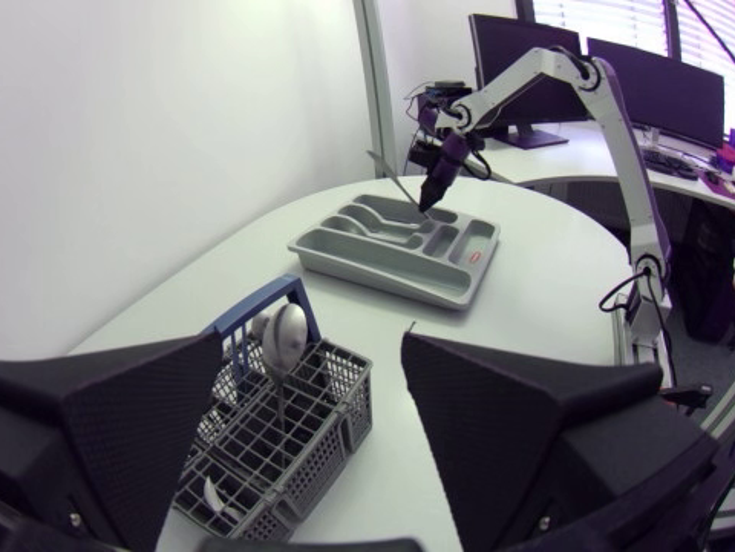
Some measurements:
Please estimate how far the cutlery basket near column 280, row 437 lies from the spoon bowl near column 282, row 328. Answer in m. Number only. 0.098
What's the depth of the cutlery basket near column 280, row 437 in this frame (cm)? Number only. 26.8
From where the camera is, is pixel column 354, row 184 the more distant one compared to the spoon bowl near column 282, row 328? Yes
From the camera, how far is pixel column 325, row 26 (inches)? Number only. 39.4
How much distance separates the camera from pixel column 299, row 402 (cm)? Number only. 30.5
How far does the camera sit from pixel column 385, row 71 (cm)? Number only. 92.2
